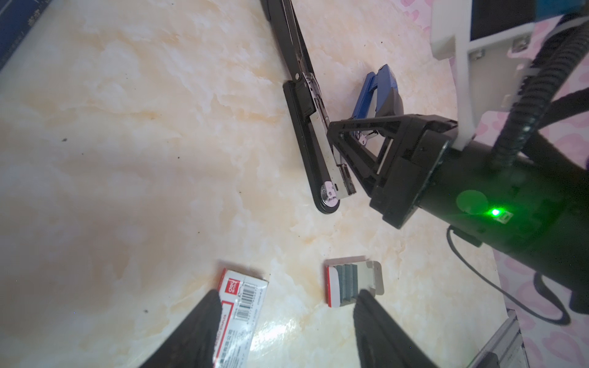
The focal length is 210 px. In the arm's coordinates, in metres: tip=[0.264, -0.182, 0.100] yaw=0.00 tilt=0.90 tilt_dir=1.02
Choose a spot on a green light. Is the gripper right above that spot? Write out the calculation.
Green light: at (495, 212)
Spot straight below the gripper: (227, 278)
Error right in the image ≈ 0.114 m
Error up in the image ≈ 0.039 m
Image right, in the arm's axes = (cos(yaw), sin(yaw)) = (cos(0.00), sin(0.00)) = (1.000, 0.000)
Image up, in the arm's axes = (-sin(yaw), cos(yaw)) = (0.000, 1.000)
Move = error right * image right + error up * image up = 0.114 * (1.000, 0.000) + 0.039 * (0.000, 1.000) = (0.114, 0.039) m
Goal = tip + move = (0.264, -0.182) + (0.114, 0.039) = (0.378, -0.143) m
Length of the move = sqrt(0.114^2 + 0.039^2) = 0.120 m
Lined up (within 0.02 m)? 0.120 >= 0.02, so no
